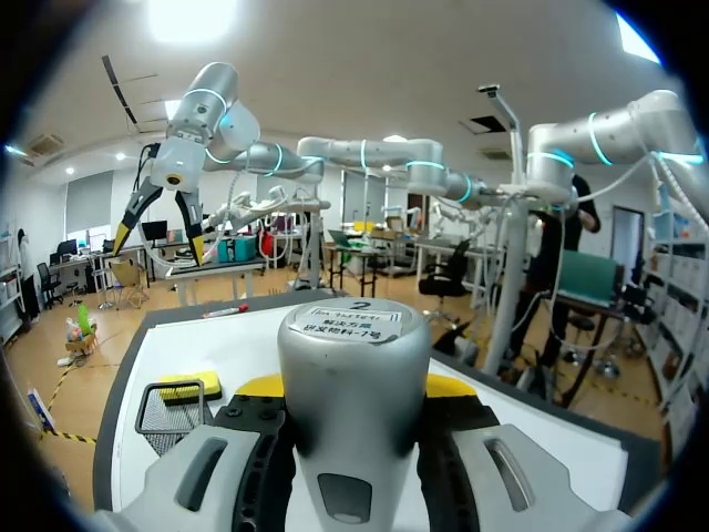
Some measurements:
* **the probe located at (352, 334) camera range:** 6.5 cm
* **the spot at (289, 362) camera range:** 6.6 cm
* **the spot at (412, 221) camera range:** 546.1 cm
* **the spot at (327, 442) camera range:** 6.3 cm
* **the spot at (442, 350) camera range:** 116.5 cm
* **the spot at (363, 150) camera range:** 70.0 cm
